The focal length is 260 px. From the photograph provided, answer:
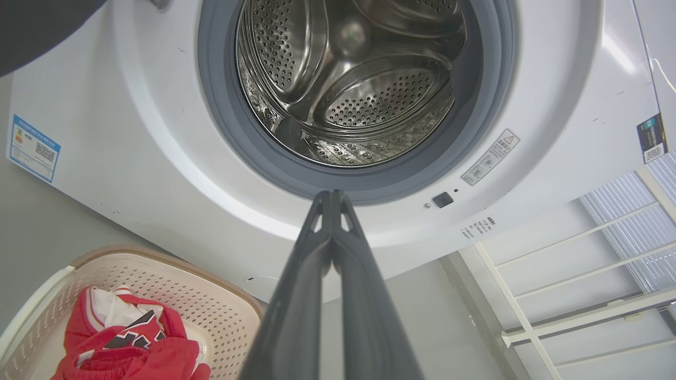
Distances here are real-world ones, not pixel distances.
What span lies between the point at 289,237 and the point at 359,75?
44.5 cm

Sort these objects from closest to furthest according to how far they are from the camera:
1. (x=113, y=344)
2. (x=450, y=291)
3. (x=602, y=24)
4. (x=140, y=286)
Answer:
1. (x=602, y=24)
2. (x=113, y=344)
3. (x=140, y=286)
4. (x=450, y=291)

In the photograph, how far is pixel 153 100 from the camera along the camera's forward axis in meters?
0.312

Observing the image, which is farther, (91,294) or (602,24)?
(91,294)

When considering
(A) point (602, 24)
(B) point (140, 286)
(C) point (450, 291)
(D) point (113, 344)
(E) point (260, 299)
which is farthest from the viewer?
(C) point (450, 291)

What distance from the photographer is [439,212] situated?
387mm

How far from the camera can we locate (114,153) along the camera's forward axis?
0.345m

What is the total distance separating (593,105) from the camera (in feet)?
0.846

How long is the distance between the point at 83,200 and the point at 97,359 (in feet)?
0.847

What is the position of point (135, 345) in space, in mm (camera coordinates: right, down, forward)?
(-264, 217, 324)

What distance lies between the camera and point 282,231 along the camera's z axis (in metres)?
0.420

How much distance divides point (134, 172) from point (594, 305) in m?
2.449

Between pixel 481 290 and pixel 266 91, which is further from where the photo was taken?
pixel 481 290

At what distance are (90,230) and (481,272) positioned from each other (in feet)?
6.549

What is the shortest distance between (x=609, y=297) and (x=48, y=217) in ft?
8.438

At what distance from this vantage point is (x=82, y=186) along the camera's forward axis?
1.291 feet

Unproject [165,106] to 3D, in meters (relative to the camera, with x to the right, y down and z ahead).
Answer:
(-0.214, -0.093, 0.318)

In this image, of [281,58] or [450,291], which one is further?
[450,291]

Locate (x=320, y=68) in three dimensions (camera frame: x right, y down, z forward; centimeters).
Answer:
(-4.2, -28.0, 64.1)

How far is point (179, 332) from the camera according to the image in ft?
1.347

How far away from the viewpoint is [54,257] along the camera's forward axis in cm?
37.8

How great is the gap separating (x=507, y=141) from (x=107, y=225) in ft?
2.129

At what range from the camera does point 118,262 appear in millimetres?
347
